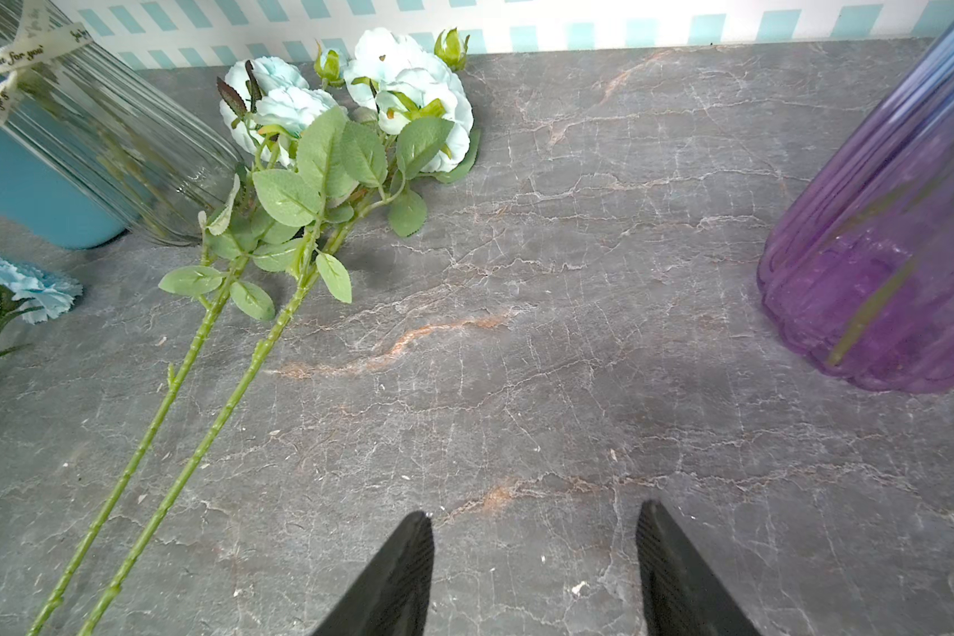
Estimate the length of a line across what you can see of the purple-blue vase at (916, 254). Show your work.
Physical span ~ 13.4 cm
Edge pixels: (916, 66), (916, 392)
Apparent span = 392 - 66 = 326 px
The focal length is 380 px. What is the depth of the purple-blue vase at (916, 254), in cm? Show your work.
Depth = focal length * physical span / apparent span = 380 * 13.4 / 326 = 15.6 cm
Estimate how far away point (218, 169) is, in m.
0.316
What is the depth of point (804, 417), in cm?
19.8
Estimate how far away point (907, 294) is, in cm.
15.9
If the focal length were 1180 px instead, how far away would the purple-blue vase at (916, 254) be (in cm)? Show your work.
Depth = focal length * physical span / apparent span = 1180 * 13.4 / 326 = 48.5 cm
